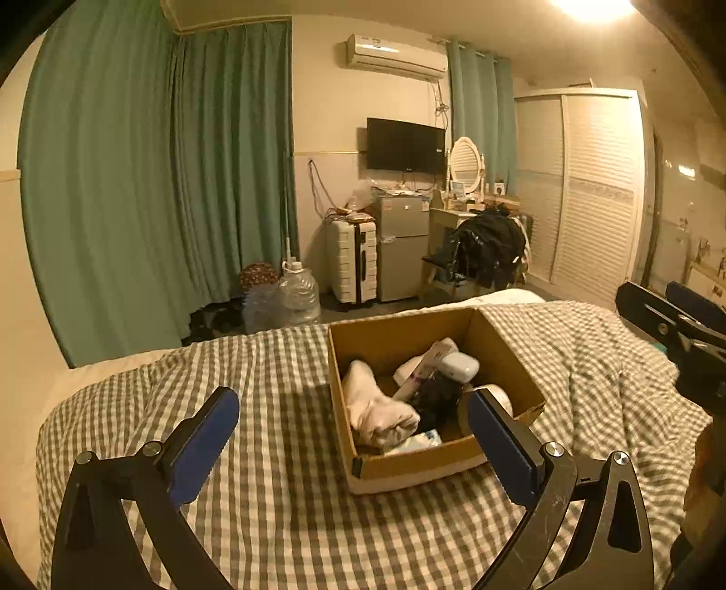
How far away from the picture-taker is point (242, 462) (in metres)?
0.250

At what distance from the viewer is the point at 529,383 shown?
0.262 metres

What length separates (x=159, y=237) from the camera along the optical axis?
1.291m

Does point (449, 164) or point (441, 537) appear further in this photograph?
point (449, 164)

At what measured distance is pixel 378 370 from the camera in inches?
15.32

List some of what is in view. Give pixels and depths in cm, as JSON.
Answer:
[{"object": "tube", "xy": [420, 375], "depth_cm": 31.9}, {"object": "white case", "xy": [461, 368], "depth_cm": 32.1}, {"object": "folded white cloth", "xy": [377, 409], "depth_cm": 28.9}, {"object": "white suitcase", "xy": [354, 261], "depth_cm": 183.7}, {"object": "small fridge", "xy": [402, 248], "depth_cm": 193.8}, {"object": "bed cover", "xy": [282, 499], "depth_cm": 23.1}]

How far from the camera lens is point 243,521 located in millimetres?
195

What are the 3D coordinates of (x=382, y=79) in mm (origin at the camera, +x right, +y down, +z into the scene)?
(245, -1873, 1681)

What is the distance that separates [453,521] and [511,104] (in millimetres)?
3265

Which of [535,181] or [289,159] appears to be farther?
[535,181]

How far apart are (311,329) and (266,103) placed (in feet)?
6.488

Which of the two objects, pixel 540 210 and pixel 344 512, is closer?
pixel 344 512

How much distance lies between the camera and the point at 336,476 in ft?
0.894

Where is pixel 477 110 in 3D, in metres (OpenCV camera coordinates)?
(1.152, -1.846, 1.901)

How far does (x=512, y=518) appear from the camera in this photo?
20.9cm

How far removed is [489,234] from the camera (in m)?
1.253

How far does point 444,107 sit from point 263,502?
2.775m

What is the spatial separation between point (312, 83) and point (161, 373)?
2.192 metres
